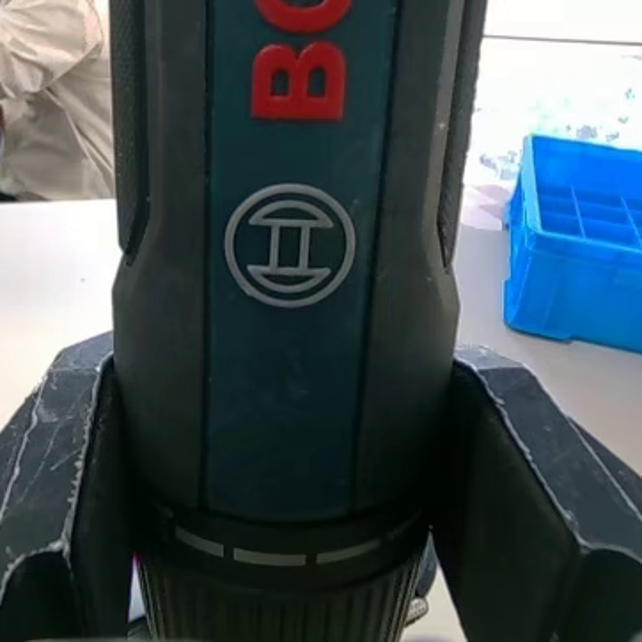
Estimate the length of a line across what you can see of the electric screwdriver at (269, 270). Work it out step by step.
True size ≈ 3.2 cm
Opposite edges: (121, 270), (449, 270)
Size in the image = 449 - 121 = 328 px
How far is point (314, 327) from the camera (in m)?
0.063
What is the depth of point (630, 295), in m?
0.463
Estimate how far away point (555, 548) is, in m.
0.057
